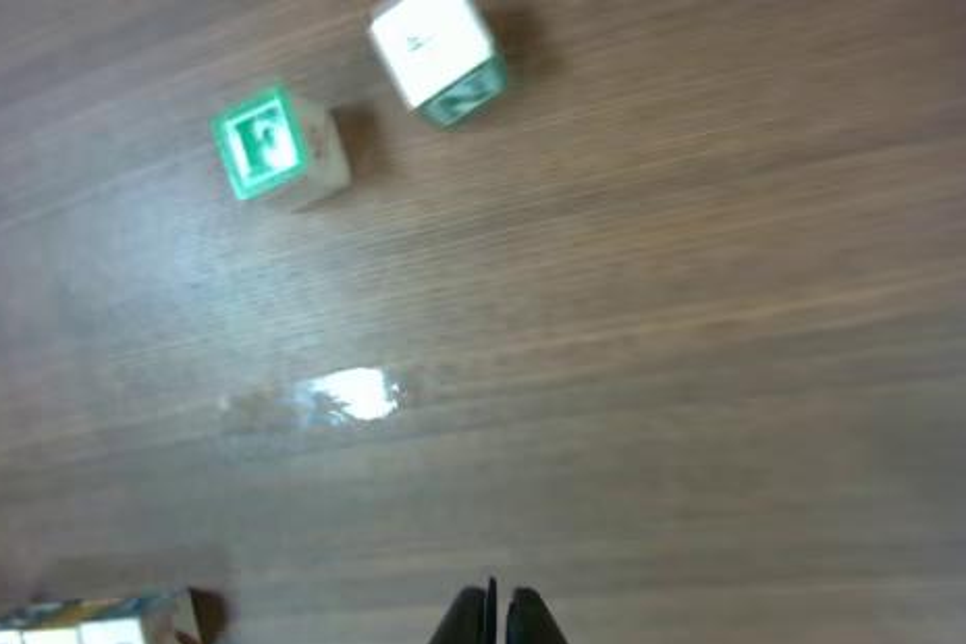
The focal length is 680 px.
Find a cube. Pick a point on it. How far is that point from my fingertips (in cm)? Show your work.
Where the fingertips would meet: at (498, 619), depth ≈ 9.5 cm
Cube: at (279, 138), depth ≈ 21.7 cm
Ahead = object depth − fingertip depth = 21.7 − 9.5 = 12.2 cm
Right of the fingertips ≈ -7.1 cm
Down from the fingertips ≈ -11.0 cm
Total distance = √(ahead² + right² + down²) = √(12.2² + (-7.1)² + (-11.0)²) = 17.9 cm
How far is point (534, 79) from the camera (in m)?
0.225
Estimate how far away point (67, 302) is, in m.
0.278
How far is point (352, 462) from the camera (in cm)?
25.5
